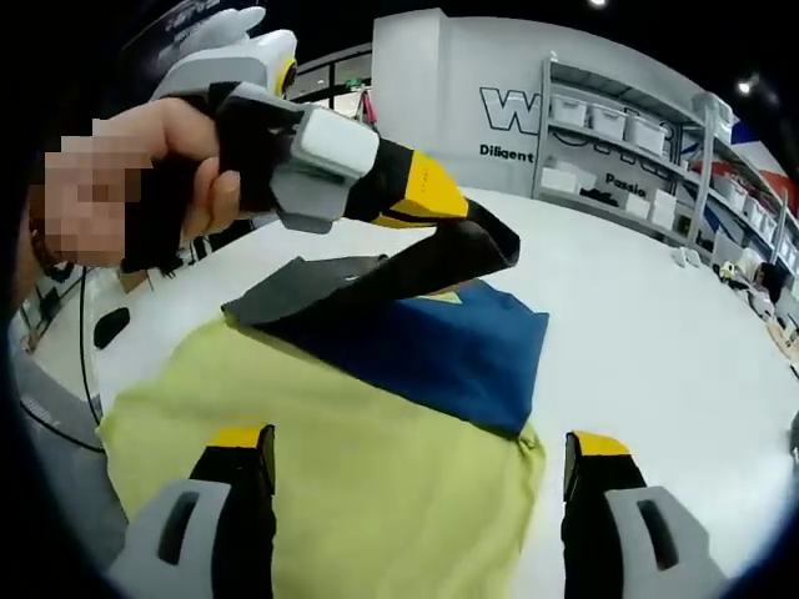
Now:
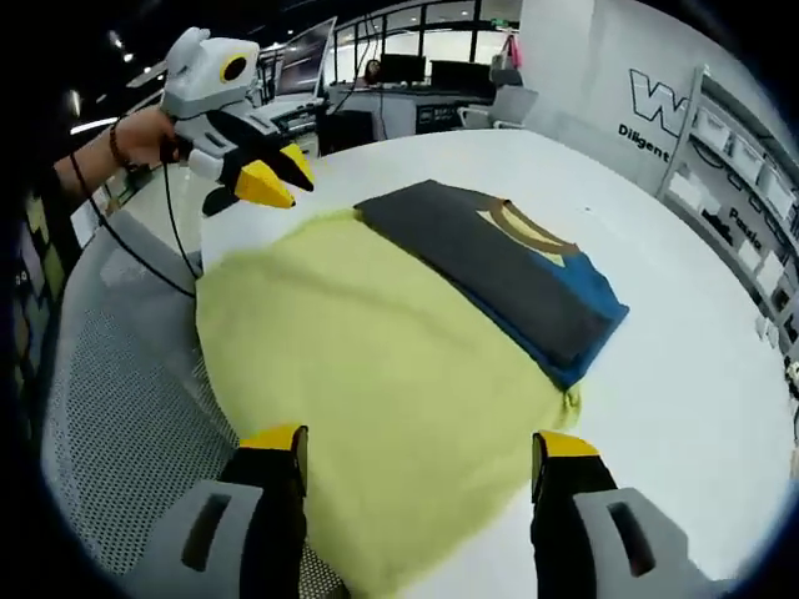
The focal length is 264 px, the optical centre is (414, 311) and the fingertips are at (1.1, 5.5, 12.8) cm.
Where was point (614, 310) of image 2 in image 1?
[533, 322]
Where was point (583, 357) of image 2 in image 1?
[521, 391]
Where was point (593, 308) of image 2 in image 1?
[510, 332]
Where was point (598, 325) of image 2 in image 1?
[522, 347]
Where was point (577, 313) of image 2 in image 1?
[494, 346]
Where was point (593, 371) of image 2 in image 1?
[538, 400]
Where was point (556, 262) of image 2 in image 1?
[451, 301]
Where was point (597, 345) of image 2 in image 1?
[530, 369]
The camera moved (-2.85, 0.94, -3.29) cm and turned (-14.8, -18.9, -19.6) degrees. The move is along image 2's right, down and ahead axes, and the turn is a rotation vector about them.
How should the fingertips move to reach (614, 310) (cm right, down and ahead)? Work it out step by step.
Same point in image 1: (533, 322)
Lens distortion: too large to triangulate
Depth ≈ 23.2 cm
Right of the camera ≈ 22.2 cm
Down from the camera ≈ -0.2 cm
Offset = (right, down, depth) - fingertips = (22.2, -0.2, 23.2) - (1.1, 5.5, 12.8) = (21.1, -5.7, 10.4) cm
Between the fingers? no
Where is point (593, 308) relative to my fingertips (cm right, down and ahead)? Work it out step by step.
Same point in image 1: (510, 332)
Lens distortion: too large to triangulate
Depth ≈ 23.3 cm
Right of the camera ≈ 18.9 cm
Down from the camera ≈ -0.3 cm
Offset = (right, down, depth) - fingertips = (18.9, -0.3, 23.3) - (1.1, 5.5, 12.8) = (17.8, -5.8, 10.5) cm
Between the fingers? no
